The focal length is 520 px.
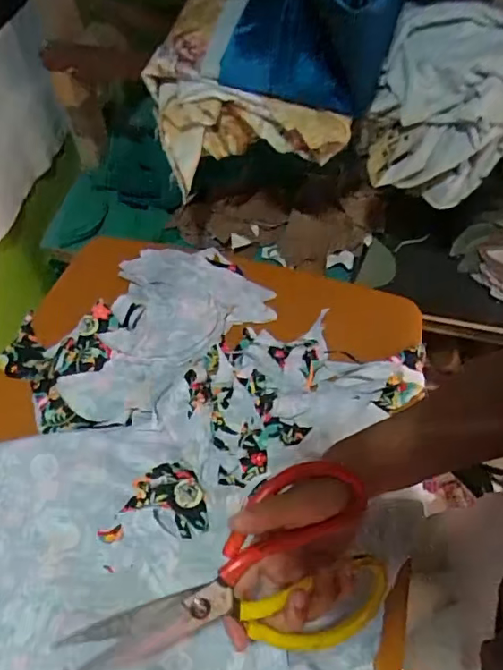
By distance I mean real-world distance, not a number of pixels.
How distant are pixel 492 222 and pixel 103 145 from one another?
64.9 cm

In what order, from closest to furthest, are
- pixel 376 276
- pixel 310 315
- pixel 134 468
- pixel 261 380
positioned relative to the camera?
pixel 134 468
pixel 261 380
pixel 310 315
pixel 376 276

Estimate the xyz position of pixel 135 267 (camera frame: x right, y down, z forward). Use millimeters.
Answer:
(-154, -88, 693)

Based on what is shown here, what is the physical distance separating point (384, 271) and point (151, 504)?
0.52m

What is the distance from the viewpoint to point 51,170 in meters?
0.95

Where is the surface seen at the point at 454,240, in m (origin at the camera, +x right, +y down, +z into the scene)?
(0.315, -0.147, 0.827)

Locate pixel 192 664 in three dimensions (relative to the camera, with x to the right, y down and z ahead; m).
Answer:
(-0.046, 0.257, 0.403)

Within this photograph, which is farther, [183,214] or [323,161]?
[183,214]

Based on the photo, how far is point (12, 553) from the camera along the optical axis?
48.5 cm

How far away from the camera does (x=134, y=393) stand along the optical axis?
0.57 m

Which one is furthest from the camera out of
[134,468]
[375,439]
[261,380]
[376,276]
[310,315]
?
[376,276]

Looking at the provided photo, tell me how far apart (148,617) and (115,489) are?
209 millimetres

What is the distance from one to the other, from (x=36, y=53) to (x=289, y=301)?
0.50 meters

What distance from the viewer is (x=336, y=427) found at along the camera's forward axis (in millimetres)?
559

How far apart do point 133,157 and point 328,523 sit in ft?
2.48

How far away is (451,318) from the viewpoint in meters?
0.78

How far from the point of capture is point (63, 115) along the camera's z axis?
33.82 inches

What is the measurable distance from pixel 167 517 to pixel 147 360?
0.594 feet

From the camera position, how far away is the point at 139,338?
0.62 metres

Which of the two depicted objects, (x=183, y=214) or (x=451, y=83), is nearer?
(x=451, y=83)

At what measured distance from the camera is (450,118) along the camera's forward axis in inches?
22.64

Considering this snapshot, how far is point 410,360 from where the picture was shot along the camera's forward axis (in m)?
0.61
